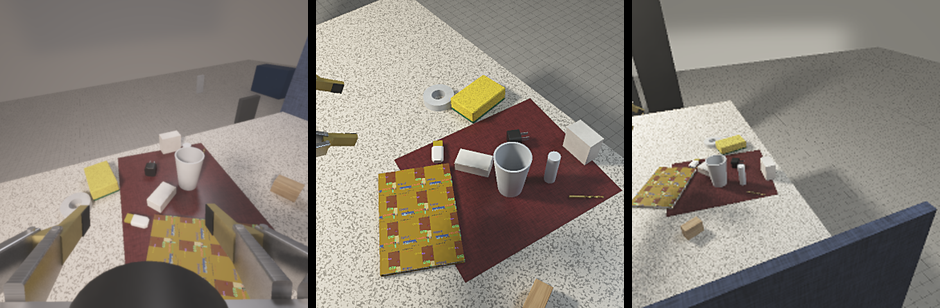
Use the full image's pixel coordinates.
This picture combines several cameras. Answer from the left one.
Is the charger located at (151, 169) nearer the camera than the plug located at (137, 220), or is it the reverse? plug
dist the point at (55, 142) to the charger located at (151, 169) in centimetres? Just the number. 205
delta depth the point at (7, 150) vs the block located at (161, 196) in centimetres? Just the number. 165
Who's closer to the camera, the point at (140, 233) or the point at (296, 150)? point at (140, 233)
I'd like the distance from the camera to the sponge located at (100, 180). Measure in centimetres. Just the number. 45
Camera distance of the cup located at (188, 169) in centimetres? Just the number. 40
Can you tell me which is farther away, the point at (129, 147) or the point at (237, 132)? point at (129, 147)
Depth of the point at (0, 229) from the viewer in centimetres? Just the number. 39
